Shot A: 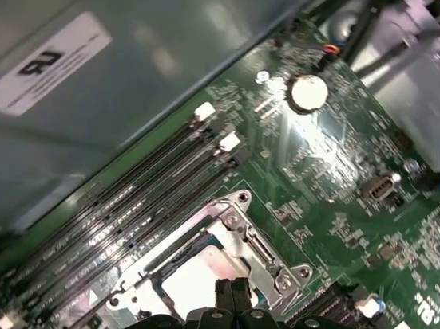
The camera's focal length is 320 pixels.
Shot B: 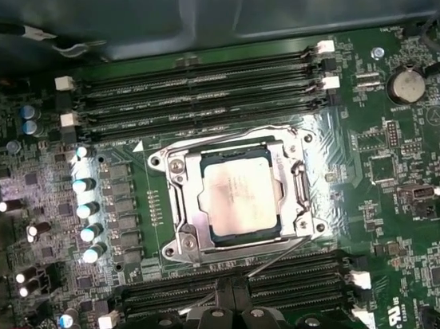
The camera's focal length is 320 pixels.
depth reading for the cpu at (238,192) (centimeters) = 18.6
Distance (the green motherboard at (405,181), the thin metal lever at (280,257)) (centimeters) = 9.3
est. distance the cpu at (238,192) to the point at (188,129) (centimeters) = 4.8
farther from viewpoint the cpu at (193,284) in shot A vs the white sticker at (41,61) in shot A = cpu
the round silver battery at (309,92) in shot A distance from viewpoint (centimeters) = 17.8
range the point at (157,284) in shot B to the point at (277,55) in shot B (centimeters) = 15.5
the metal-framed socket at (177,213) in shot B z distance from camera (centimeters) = 18.8
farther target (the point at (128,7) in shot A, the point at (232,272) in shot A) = point at (232,272) in shot A
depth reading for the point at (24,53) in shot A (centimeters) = 6.1
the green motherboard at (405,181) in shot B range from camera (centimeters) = 20.3
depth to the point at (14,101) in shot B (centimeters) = 18.4
